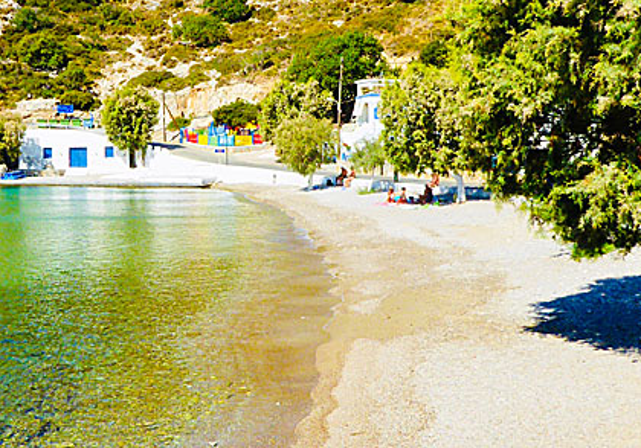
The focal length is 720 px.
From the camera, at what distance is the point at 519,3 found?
12.2 metres

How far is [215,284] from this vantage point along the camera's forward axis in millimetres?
22133

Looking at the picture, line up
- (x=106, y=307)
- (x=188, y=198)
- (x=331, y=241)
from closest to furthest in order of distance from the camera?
1. (x=106, y=307)
2. (x=331, y=241)
3. (x=188, y=198)

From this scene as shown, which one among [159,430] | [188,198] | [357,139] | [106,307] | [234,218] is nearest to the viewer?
[159,430]

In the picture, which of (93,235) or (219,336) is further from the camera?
(93,235)

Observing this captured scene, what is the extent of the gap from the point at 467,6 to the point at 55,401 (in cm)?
978

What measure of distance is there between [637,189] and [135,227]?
97.7 feet

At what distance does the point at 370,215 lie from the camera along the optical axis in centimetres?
3818

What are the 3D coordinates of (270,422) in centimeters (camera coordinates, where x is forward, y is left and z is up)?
(1118, 79, -299)

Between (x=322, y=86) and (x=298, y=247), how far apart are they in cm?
5116

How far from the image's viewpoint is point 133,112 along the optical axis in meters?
69.7

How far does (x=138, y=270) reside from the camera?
2477 centimetres

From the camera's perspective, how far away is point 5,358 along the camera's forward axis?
566 inches

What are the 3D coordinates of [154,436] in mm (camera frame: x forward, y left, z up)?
(10598, 2446, -3110)

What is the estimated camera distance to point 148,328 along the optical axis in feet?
55.5

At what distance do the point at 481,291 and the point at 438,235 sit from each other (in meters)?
10.4

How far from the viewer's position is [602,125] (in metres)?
12.0

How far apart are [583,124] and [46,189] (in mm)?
60420

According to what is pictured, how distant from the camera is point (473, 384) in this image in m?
12.2

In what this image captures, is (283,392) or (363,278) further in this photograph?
(363,278)

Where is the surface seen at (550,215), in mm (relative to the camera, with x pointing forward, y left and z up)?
(12355, -3647, 169)

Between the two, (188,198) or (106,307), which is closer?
(106,307)

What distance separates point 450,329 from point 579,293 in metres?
4.42
